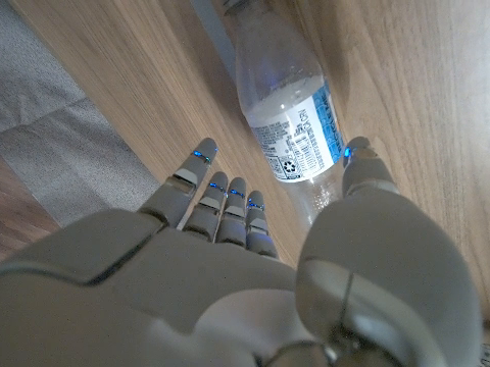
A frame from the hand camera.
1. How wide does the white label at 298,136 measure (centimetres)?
Approx. 6 cm
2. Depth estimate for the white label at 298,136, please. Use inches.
Approx. 6 in
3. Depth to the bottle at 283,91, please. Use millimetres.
Approx. 144 mm
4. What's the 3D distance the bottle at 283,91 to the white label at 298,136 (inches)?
Approx. 1 in
